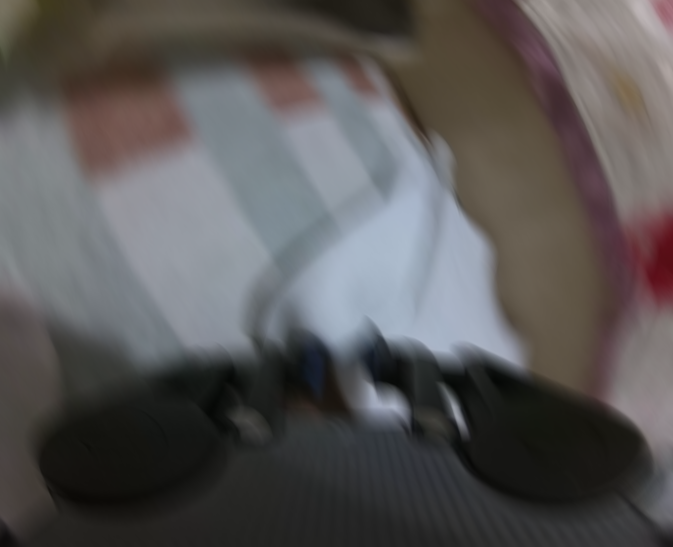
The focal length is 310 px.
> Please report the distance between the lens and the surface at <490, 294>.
15.9 in.
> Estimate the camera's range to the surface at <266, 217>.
6.5 in.
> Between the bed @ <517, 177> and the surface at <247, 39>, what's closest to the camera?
The surface at <247, 39>.
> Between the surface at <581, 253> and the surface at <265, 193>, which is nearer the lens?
The surface at <265, 193>.
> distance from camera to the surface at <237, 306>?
5.5 in.
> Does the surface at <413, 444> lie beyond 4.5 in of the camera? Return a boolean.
False
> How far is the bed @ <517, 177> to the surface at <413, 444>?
16.2 in.
